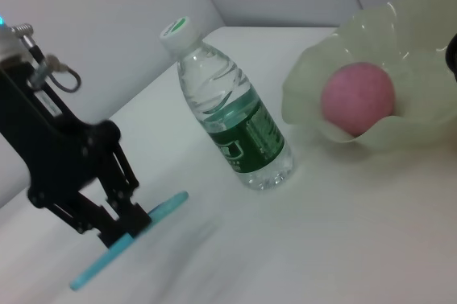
Operator: how long the bottle is, in cm? Return JSON.
Robot: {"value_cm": 17.9}
Operator: How wide is the bottle from the gripper's point of view, in cm? Return JSON.
Robot: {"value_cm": 5.8}
Operator: From where this photo was taken, how far away is the bottle, in cm? Return JSON.
Robot: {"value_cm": 43.1}
